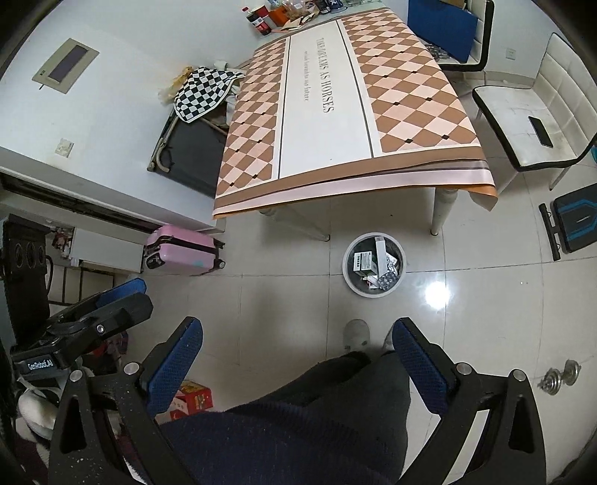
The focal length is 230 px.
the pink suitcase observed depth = 120 centimetres
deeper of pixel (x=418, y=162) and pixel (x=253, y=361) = pixel (x=253, y=361)
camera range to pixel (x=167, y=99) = 101 centimetres
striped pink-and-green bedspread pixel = no striped pink-and-green bedspread in this image
